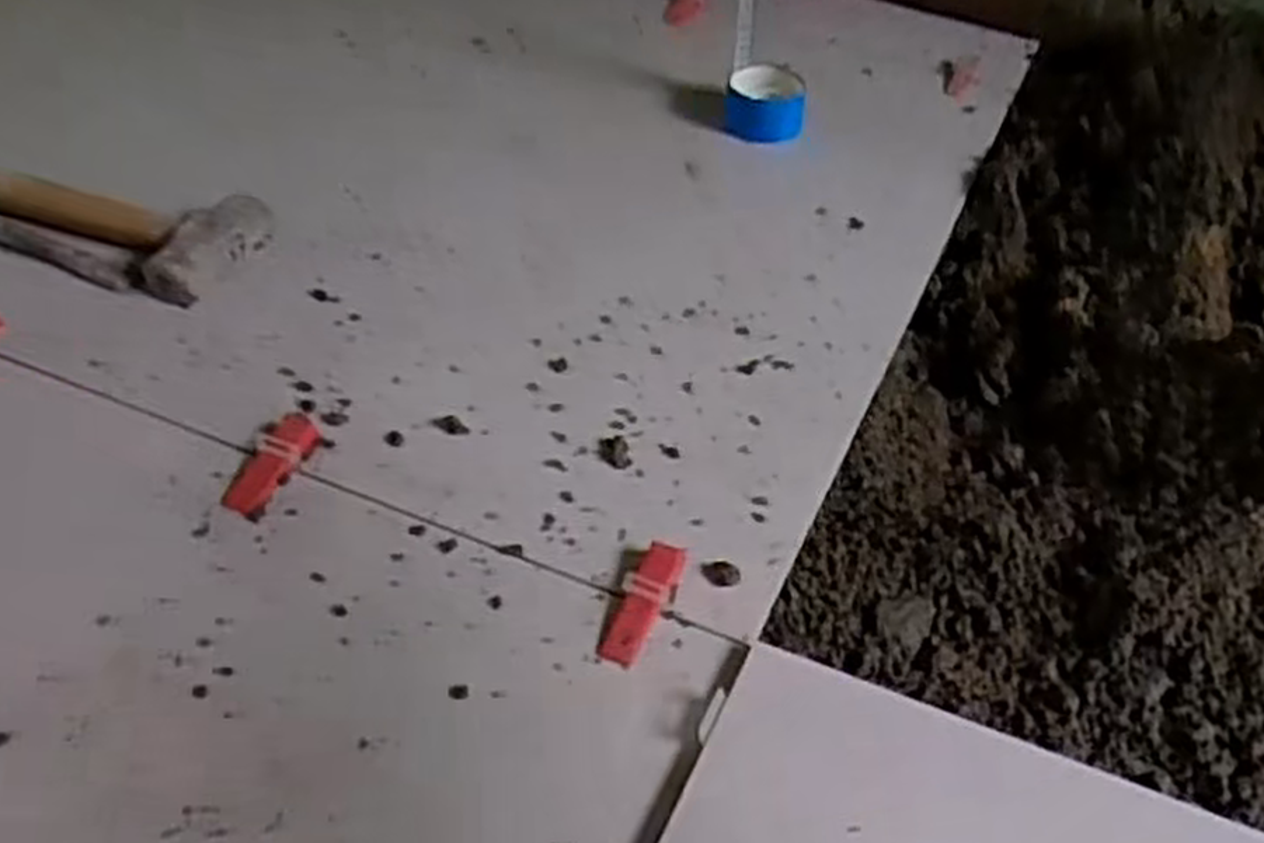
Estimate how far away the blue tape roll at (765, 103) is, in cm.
104.9
